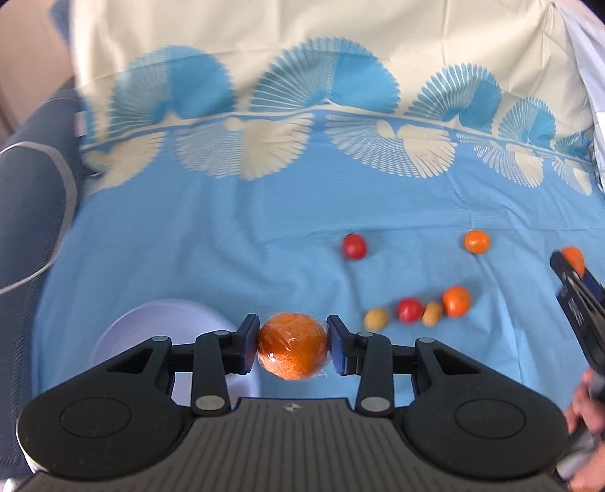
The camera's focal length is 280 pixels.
The depth of the yellow fruit at (375, 319) is 0.29 metres.
The distance between the lens and the blue cloth at (226, 235) is 0.36 metres.
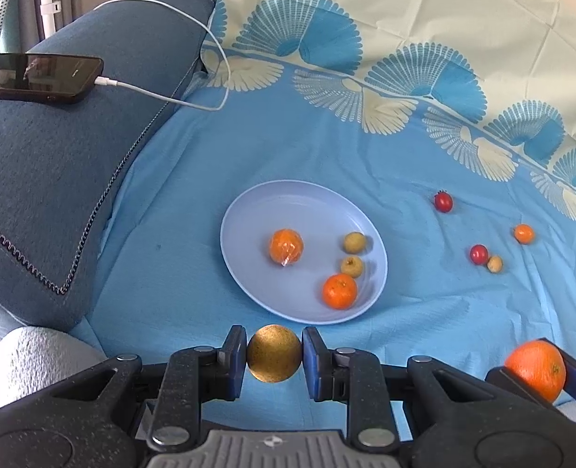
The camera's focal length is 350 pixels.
The depth of the backrest at (427, 30) is 0.59 metres.
The distance between the lens and the phone at (32, 84) is 0.24 metres.
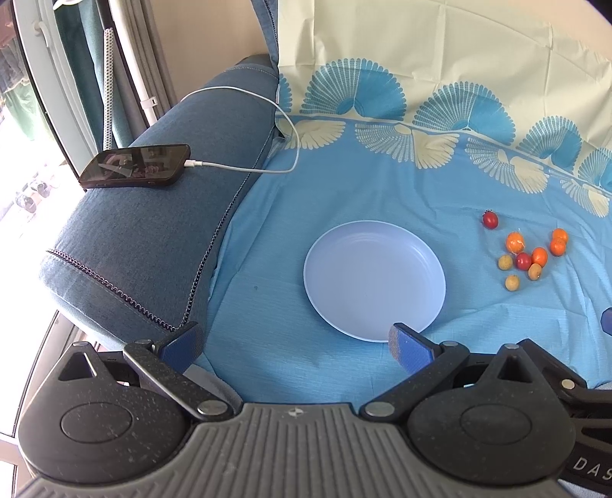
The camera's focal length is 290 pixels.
The depth of the spot at (156, 237) is 0.29 metres.
The distance between the lens and the phone at (136, 166) is 0.31 metres.
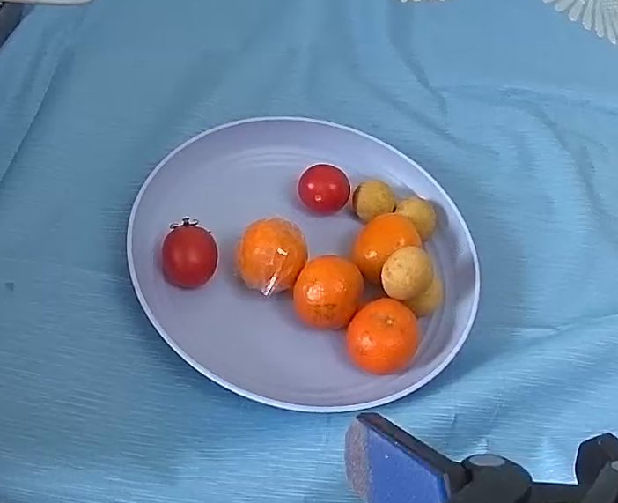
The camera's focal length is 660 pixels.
The depth of the pale blue plate at (244, 358) is 0.32 metres.
The distance between the lens and the plastic wrap at (272, 250) is 0.34 metres.
